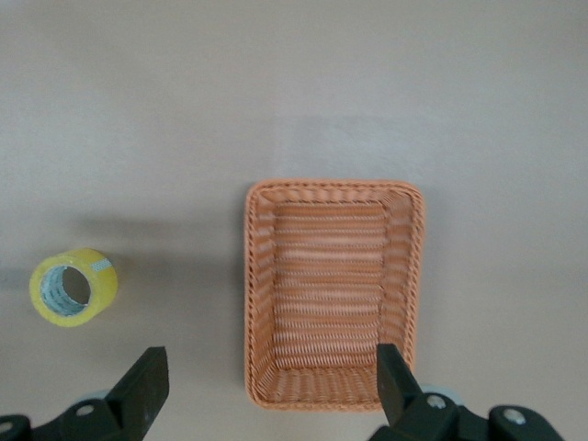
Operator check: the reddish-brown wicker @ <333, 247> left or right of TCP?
right
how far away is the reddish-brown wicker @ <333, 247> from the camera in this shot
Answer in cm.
55.1 cm
